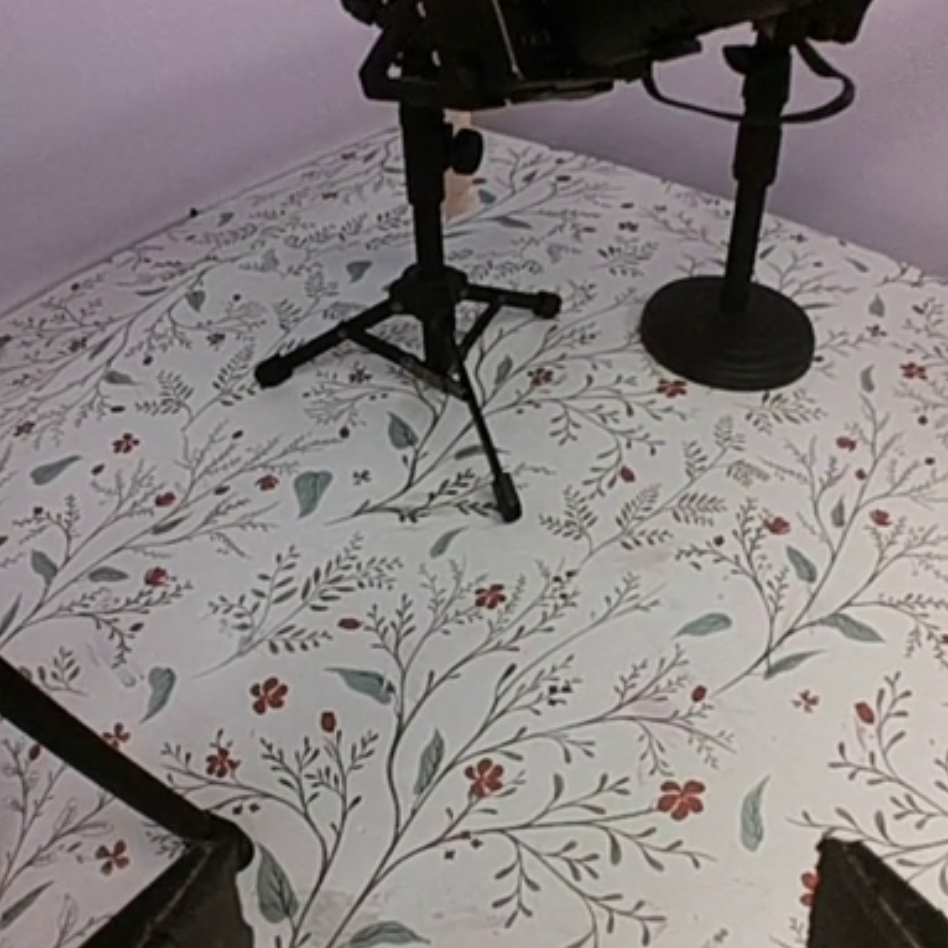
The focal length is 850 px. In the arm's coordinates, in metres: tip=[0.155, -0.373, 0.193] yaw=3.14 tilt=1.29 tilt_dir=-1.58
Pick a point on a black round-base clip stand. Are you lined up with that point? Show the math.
Black round-base clip stand: pixel (733, 335)
Spot straight below the gripper: below the picture
Offset right in the picture ≈ 0.127 m
Offset up in the picture ≈ 0.385 m
Picture right, in the arm's axes = (cos(yaw), sin(yaw)) = (cos(3.14), sin(3.14)) = (-1.000, 0.002)
Picture up, in the arm's axes = (-sin(yaw), cos(yaw)) = (-0.002, -1.000)
Move = offset right * picture right + offset up * picture up = 0.127 * (-1.000, 0.002) + 0.385 * (-0.002, -1.000) = (-0.128, -0.385) m
Goal = tip + move = (0.155, -0.373) + (-0.128, -0.385) = (0.027, -0.758) m
Length of the move = sqrt((-0.128)^2 + (-0.385)^2) = 0.406 m
Lined up (within 0.02 m)? 0.406 >= 0.02, so no
